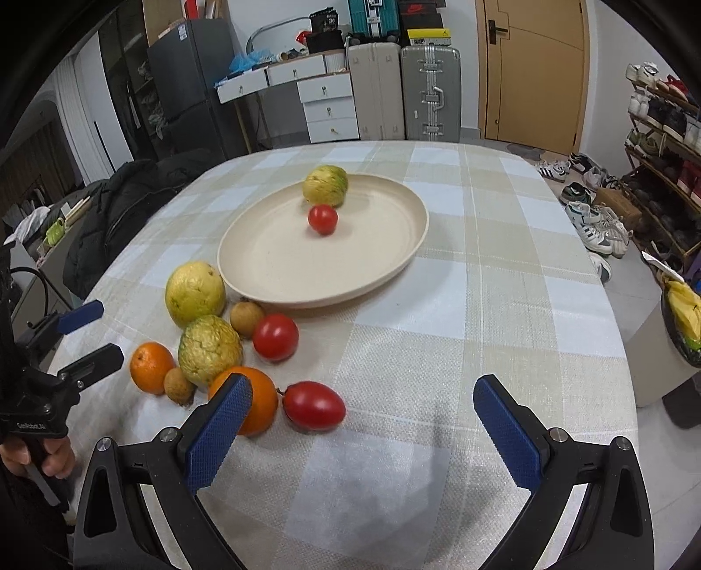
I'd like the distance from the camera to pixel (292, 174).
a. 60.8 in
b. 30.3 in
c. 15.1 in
c.
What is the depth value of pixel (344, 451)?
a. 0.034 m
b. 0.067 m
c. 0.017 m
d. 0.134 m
d.
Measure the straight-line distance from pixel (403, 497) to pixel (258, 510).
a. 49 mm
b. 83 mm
b.
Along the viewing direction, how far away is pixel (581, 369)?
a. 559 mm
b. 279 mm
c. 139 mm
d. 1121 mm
c.
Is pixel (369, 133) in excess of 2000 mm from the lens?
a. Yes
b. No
b.
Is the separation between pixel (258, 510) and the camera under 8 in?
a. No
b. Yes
b.
